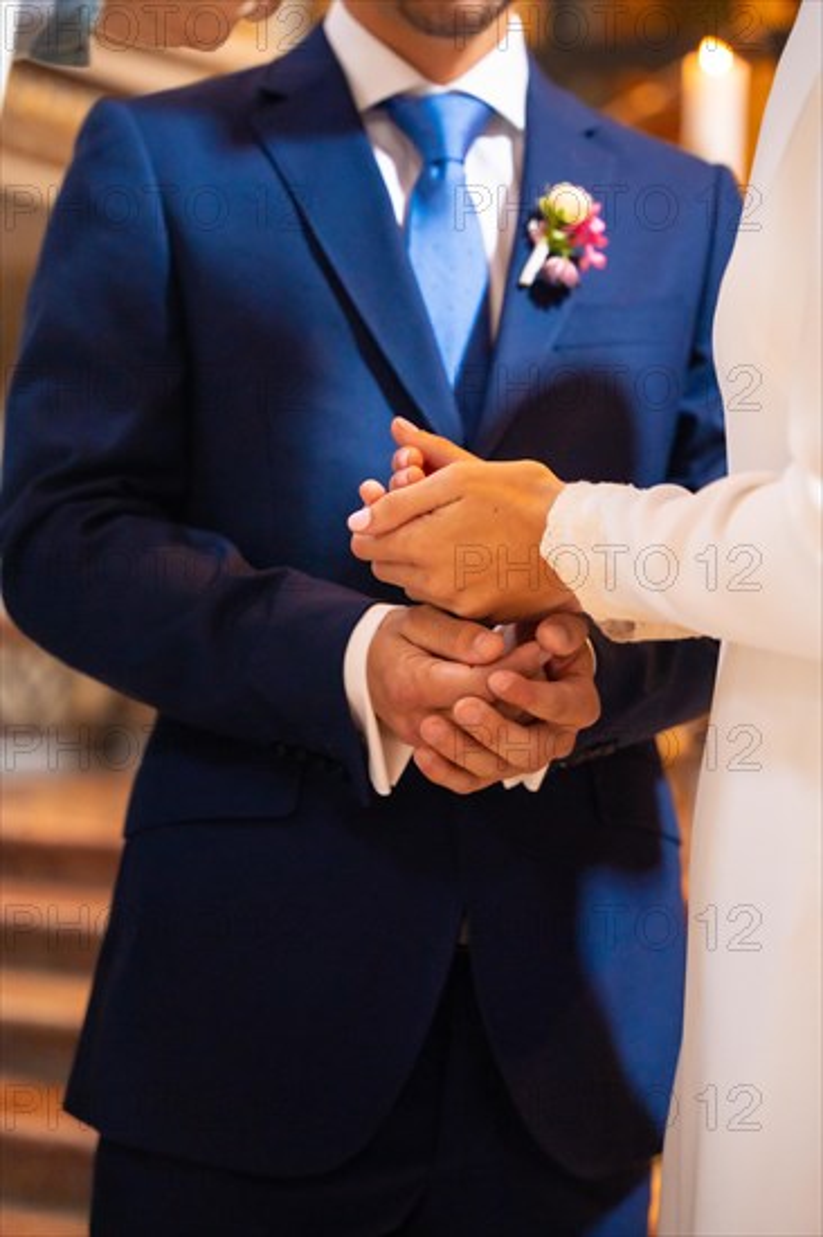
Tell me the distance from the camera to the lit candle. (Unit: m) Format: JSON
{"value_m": 3.1}
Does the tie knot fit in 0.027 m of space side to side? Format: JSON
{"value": false}
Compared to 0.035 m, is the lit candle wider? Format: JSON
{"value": true}
